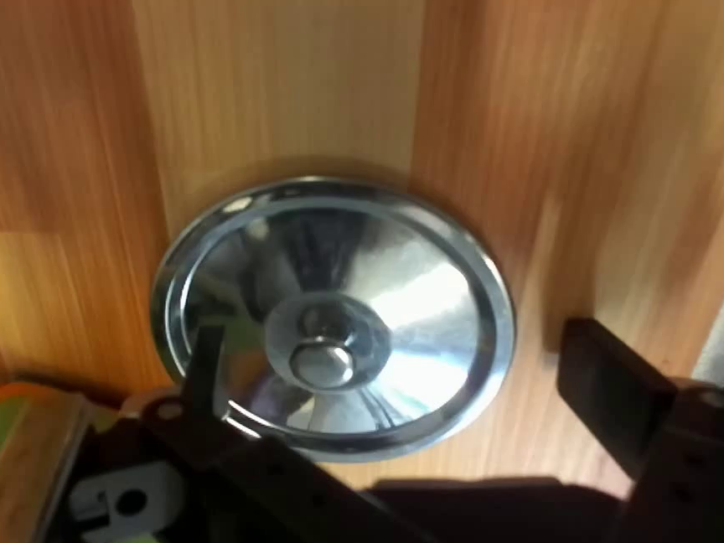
Input: please estimate depth for the spot at pixel <506, 370>
(in inches) Return JSON.
Output: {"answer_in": 6.3}
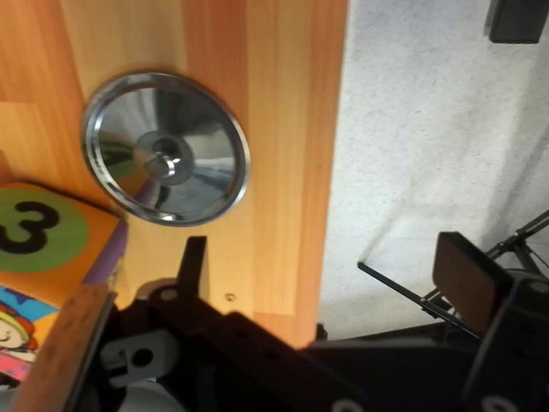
Input: please estimate depth for the spot at pixel <36, 46>
(in inches) Return JSON.
Output: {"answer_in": 8.4}
